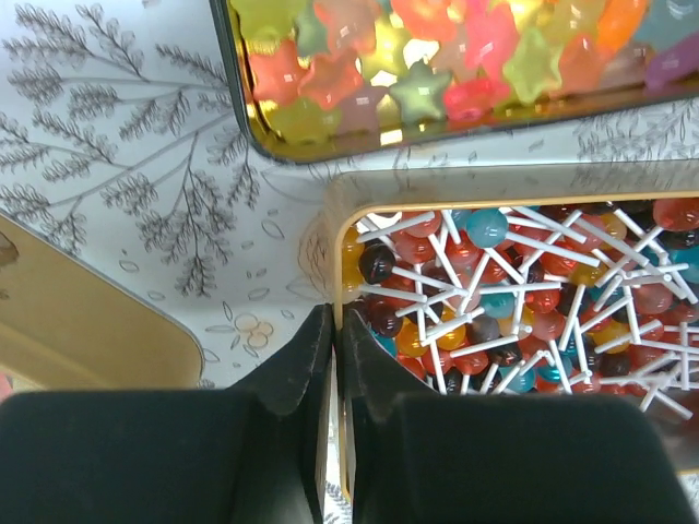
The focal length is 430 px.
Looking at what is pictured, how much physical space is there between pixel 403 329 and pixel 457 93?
0.089 metres

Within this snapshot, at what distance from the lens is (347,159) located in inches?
6.14

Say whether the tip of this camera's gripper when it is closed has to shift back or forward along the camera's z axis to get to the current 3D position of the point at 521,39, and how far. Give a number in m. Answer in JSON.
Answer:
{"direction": "back", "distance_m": 0.018}

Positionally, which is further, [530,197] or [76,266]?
[76,266]

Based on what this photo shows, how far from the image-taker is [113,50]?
13.4 centimetres

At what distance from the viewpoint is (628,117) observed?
0.161 meters

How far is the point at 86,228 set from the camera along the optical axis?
155 mm

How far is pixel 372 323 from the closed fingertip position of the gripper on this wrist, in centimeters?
2.0

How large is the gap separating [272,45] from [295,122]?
0.94 inches

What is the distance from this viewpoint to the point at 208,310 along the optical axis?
174 millimetres

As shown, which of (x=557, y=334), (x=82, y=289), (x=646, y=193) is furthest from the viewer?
(x=557, y=334)

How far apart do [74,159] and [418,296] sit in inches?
5.18

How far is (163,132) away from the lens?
0.145m

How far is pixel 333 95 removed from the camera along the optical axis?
0.131 metres

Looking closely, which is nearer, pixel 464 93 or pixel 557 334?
pixel 464 93

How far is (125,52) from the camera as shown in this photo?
0.442 feet

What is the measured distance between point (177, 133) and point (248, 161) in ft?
0.083

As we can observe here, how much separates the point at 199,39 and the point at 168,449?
139 mm

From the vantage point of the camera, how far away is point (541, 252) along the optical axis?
0.532 ft

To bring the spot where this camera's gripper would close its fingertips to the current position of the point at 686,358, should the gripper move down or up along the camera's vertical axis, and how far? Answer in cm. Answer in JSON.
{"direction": "down", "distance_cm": 2.1}

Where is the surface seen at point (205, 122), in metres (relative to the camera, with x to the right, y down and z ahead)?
(-0.046, -0.049, 0.146)

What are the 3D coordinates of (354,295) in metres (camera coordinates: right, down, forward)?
(0.005, 0.011, 0.165)

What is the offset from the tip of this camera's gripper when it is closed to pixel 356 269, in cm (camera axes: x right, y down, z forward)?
(0.7, -1.7, 1.3)

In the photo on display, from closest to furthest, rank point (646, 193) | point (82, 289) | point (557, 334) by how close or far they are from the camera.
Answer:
point (646, 193) < point (82, 289) < point (557, 334)

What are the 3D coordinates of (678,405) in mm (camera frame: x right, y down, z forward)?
(149, 62, 187)

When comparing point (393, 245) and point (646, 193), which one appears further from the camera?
point (393, 245)

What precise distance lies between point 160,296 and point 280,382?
0.106 m
